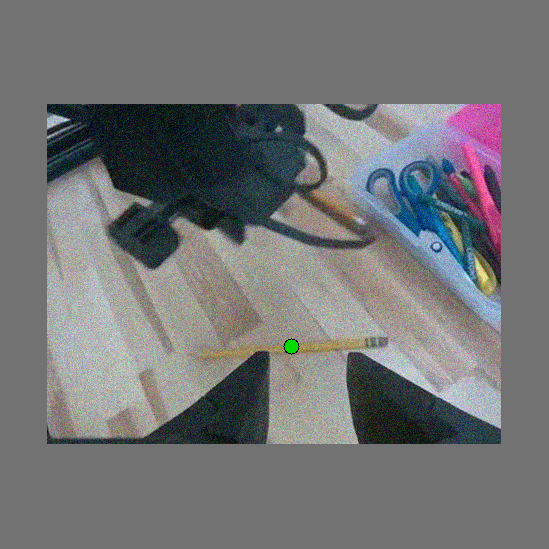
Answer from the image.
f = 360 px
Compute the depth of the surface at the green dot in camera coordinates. approx. 341 millimeters
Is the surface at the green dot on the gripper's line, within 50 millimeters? no
